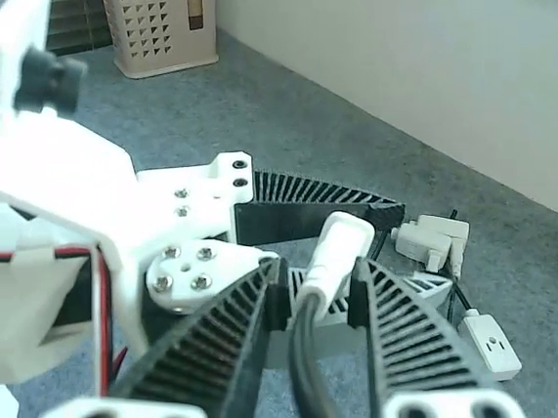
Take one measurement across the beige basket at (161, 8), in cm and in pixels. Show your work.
Physical size ≈ 15.1 cm
Edge pixels: (106, 14), (215, 9)
Size in pixels = √((215 − 106)² + (14 − 9)²) = 109 px
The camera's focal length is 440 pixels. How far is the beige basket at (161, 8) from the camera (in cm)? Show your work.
Depth = focal length × physical size / size in pixels = 440 × 15.1 / 109 = 61.0 cm
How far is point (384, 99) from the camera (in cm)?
62.7
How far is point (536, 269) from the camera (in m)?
0.407
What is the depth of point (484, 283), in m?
0.387
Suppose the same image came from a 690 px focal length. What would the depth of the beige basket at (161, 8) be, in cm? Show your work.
Depth = focal length × physical size / size in pixels = 690 × 15.1 / 109 = 95.6 cm
